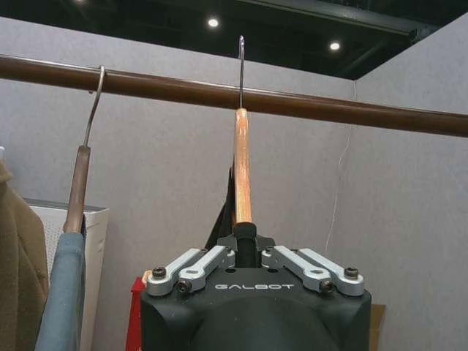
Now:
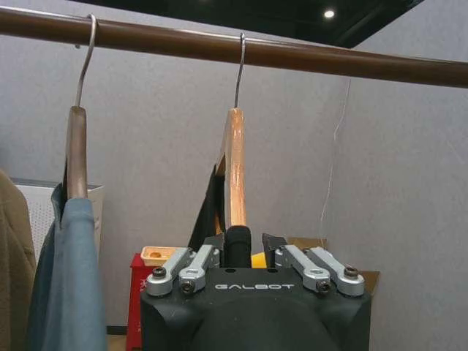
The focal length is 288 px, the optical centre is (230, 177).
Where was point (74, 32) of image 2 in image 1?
[84, 80]
